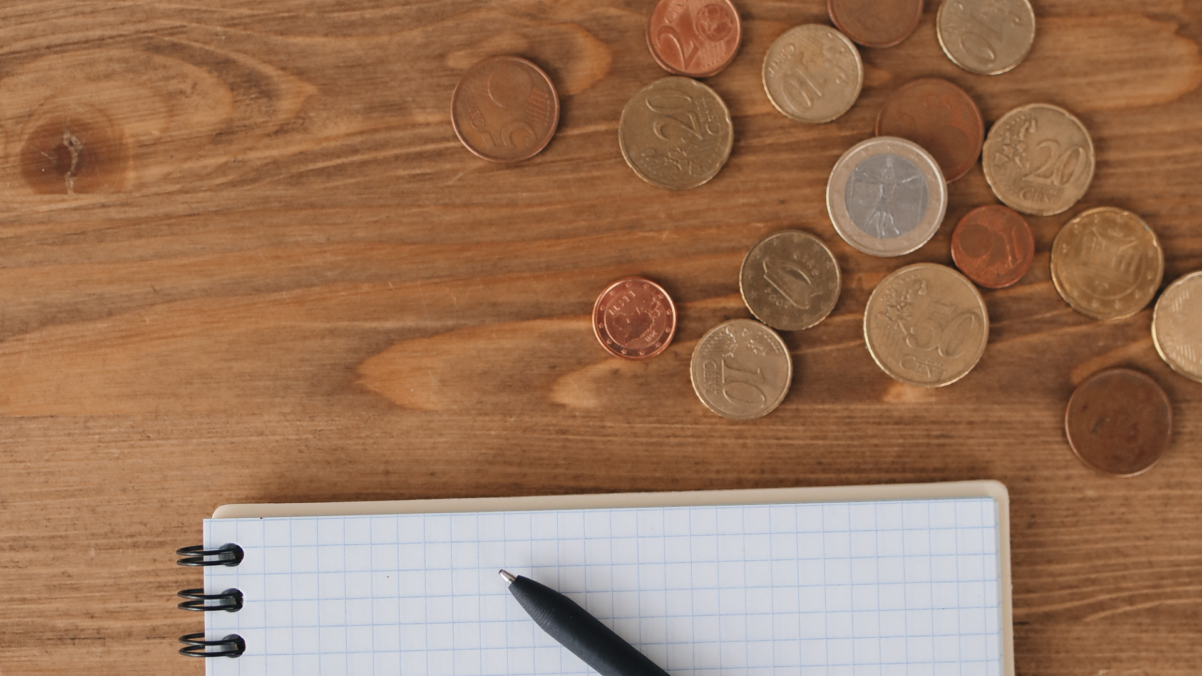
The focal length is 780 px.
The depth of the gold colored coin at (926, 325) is 152 millimetres.
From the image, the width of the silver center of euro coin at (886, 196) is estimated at 16 millimetres.
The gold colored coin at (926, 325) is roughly 25 millimetres across.
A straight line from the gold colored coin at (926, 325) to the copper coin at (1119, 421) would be 43 millimetres long.
